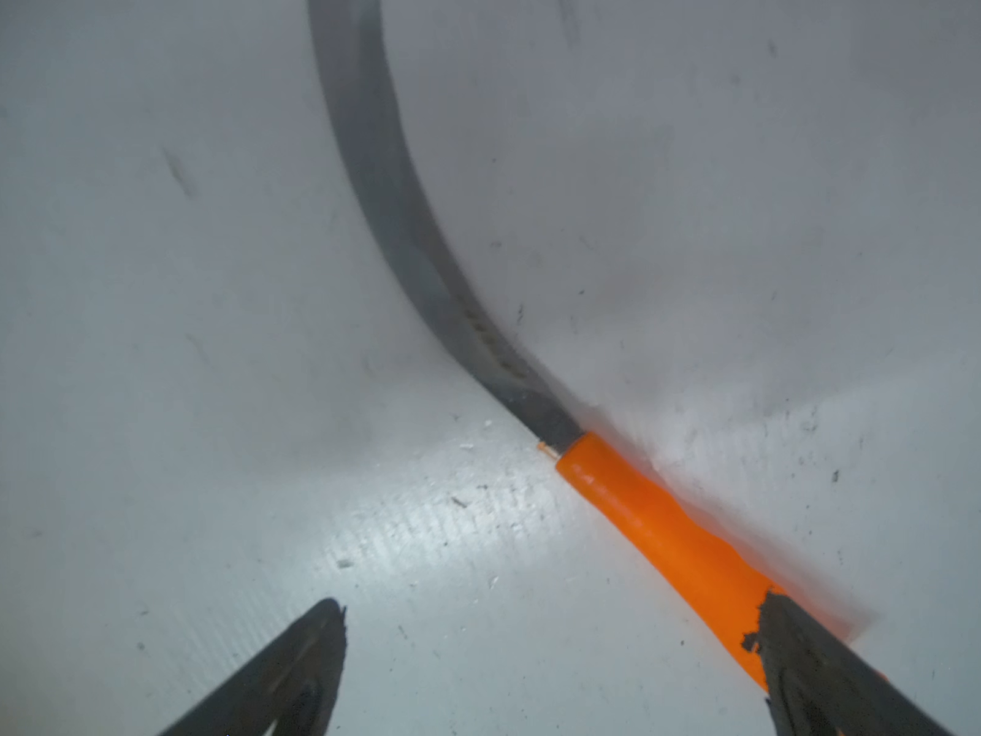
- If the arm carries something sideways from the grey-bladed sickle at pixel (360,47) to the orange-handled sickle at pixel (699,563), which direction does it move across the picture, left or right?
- right
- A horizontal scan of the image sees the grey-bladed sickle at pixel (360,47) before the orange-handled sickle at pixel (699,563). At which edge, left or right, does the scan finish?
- right
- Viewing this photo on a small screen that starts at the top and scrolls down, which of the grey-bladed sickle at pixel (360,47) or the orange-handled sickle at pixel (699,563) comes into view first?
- the grey-bladed sickle
